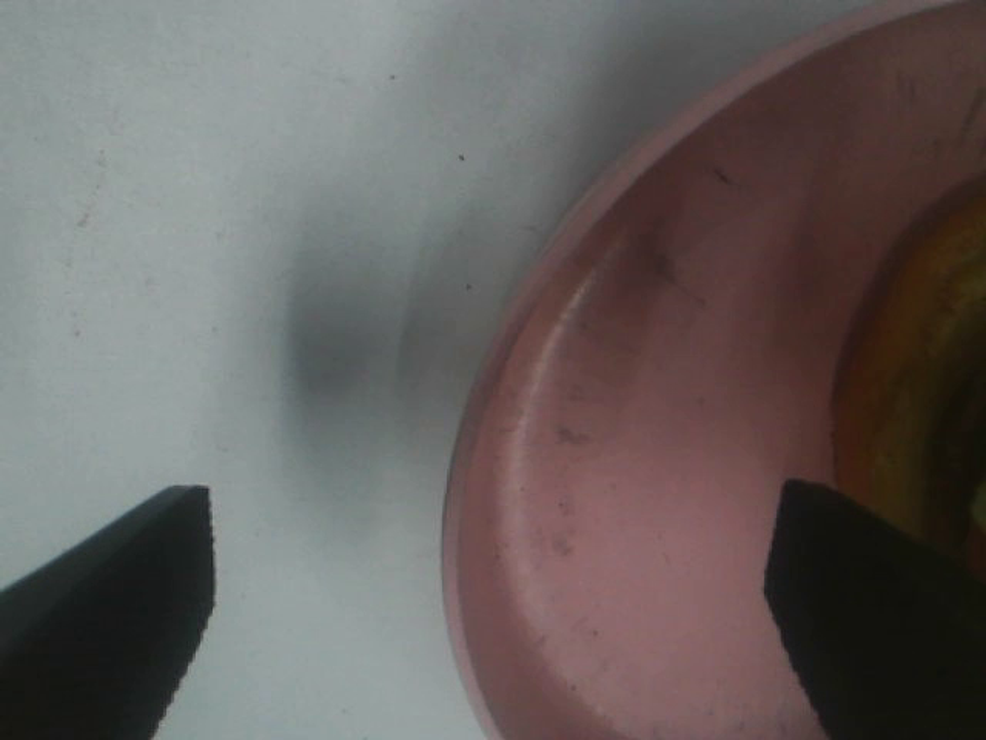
required lateral move for the burger located at column 925, row 387: Right
fingertip plane to the burger located at column 925, row 387: 32 mm
the round pink plate located at column 647, row 464 distance from lens: 154 mm
Up or down in image to aim the gripper at the burger located at column 925, row 387: Up
sideways offset of the round pink plate located at column 647, row 464 from fingertips: 31 mm to the right
